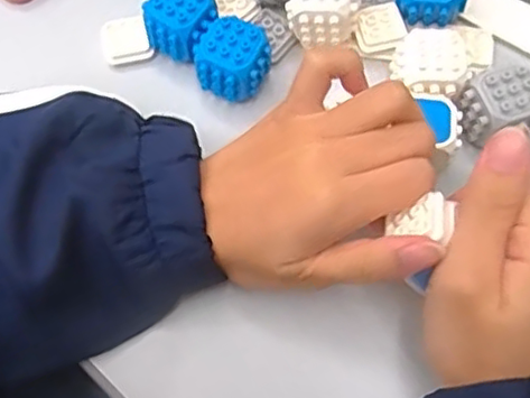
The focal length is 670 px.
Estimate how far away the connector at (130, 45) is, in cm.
38.6
